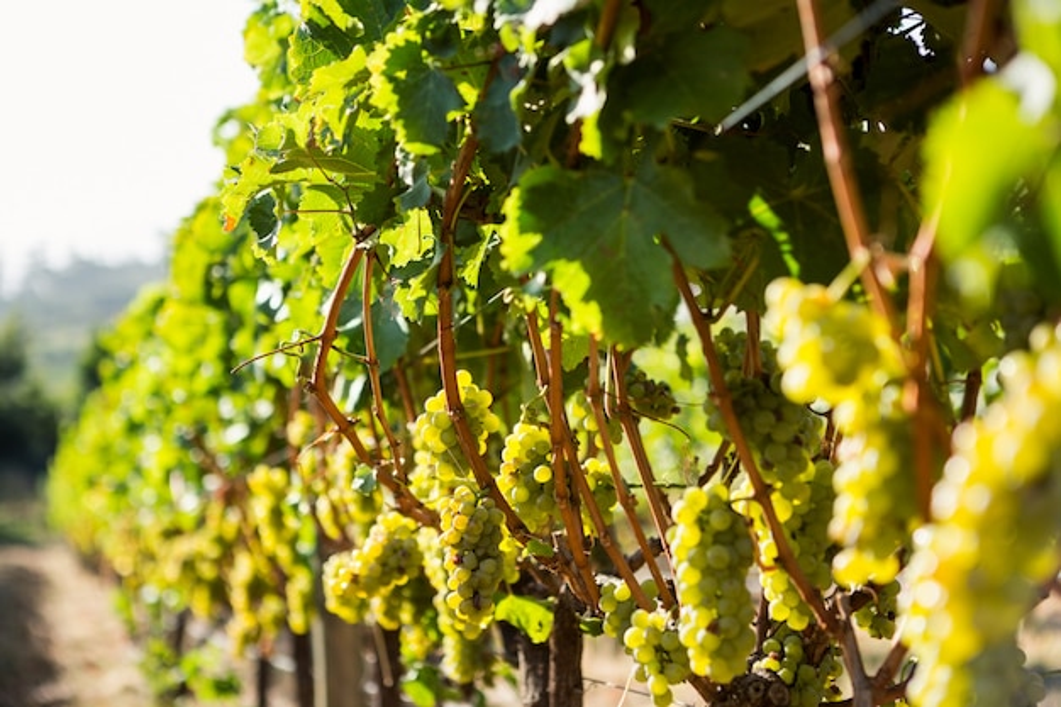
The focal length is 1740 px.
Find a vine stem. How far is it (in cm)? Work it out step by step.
Location: (451, 343)
Edges: (465, 139), (516, 536)
Size in pixels = √((516 − 465)² + (536 − 139)²) = 400 px
Physical size ≈ 32.1 cm
Depth = focal length × physical size / size in pixels = 1740 × 32.1 / 400 = 139.6 cm
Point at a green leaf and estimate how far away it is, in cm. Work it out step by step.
Location: (611, 243)
Edges: (505, 221), (724, 261)
Size in pixels = √((724 − 505)² + (261 − 221)²) = 223 px
Physical size ≈ 14.4 cm
Depth = focal length × physical size / size in pixels = 1740 × 14.4 / 223 = 112.4 cm
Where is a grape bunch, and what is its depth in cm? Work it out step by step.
Location: (863, 417)
Edges: (816, 285), (894, 577)
Size in pixels = √((894 − 816)² + (577 − 285)²) = 302 px
Physical size ≈ 16.2 cm
Depth = focal length × physical size / size in pixels = 1740 × 16.2 / 302 = 93.3 cm
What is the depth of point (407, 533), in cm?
175.0
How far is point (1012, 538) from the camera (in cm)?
86.1
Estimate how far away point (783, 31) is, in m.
1.15
